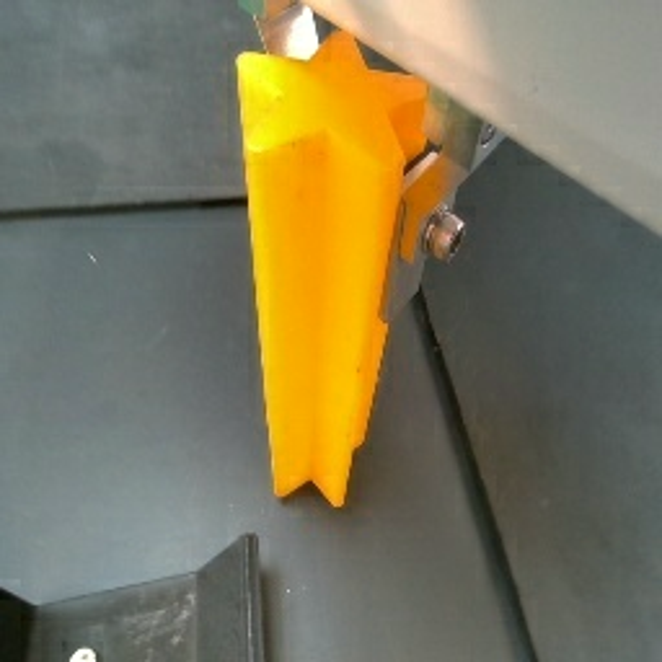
(1) Is the surface at (107,546) less than 50 cm out from the lens?
Solution: yes
(2) Which is the more distant of the surface at (117,179) and the surface at (159,531)?
Solution: the surface at (117,179)
(3) How far off is the surface at (96,546) from whoever took this picture?
Solution: approximately 19.9 cm
(4) How far away does the surface at (629,358) sit from the point where this was shot?
Solution: approximately 18.5 cm
